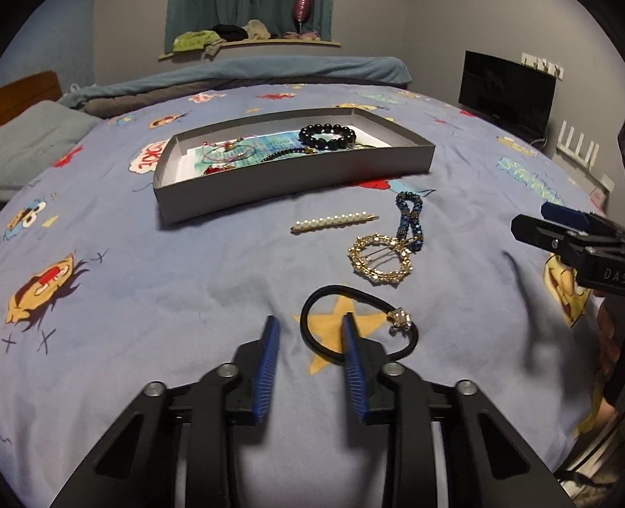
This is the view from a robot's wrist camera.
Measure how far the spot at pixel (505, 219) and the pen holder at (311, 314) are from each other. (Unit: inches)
I don't see any pen holder in this image.
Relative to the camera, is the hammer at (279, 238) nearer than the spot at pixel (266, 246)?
I can't tell, because I don't see any hammer.
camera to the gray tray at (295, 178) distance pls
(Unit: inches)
8.3 inches
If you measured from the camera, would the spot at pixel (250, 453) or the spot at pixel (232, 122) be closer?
the spot at pixel (250, 453)
